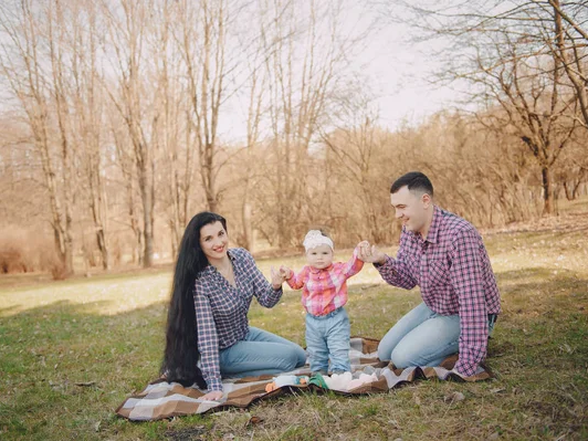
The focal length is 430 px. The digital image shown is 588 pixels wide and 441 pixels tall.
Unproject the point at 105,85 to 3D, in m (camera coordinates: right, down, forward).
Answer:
(-9.66, -6.91, 21.67)

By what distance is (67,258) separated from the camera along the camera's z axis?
68.0ft

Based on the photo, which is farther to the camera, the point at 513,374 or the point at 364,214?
the point at 364,214

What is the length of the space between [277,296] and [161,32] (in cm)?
1927

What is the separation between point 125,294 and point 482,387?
10666mm

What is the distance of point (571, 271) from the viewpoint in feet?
24.5

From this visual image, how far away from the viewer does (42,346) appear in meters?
6.77

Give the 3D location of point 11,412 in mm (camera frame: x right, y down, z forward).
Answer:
(-2744, 1868, 4091)

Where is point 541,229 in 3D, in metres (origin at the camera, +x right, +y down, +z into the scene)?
(7.85, 0.28, 13.69)

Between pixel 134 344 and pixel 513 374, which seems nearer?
pixel 513 374

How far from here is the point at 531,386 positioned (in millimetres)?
3361

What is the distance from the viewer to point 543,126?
59.4 ft

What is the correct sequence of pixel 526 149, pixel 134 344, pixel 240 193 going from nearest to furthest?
pixel 134 344 → pixel 526 149 → pixel 240 193

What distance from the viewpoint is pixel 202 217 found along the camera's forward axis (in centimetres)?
421

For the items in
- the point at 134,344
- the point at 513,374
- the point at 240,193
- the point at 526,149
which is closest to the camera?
the point at 513,374

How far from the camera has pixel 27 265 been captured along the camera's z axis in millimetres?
25209

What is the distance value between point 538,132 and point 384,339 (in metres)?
17.1

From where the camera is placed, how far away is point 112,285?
577 inches

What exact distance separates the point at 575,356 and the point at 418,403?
5.21ft

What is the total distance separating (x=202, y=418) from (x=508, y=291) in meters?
5.38

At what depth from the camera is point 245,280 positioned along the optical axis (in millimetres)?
4425

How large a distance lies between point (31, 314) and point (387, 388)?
944cm
